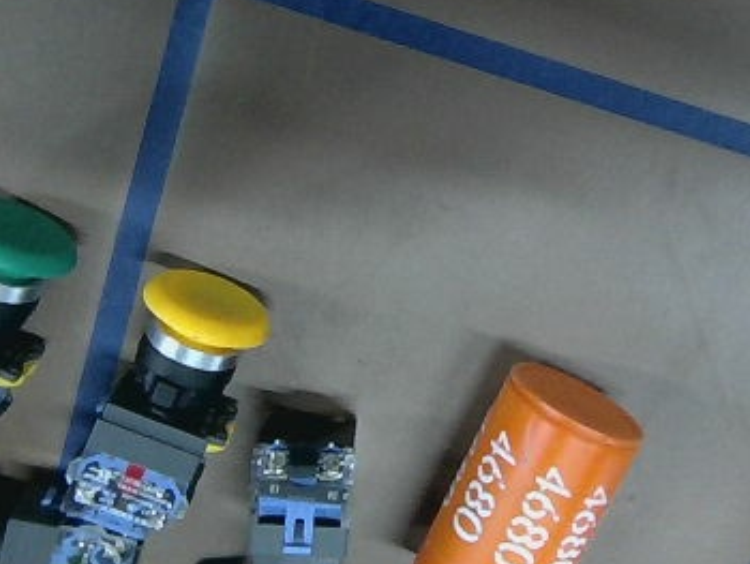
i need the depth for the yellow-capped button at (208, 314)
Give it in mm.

Roughly 286mm from the viewpoint.

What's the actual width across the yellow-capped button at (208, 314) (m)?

Just about 0.038m.

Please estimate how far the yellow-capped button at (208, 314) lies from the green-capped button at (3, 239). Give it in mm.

That's roughly 60mm.

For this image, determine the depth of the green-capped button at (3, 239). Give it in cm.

Maybe 27.8cm.

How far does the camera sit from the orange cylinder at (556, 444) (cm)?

28.9cm.

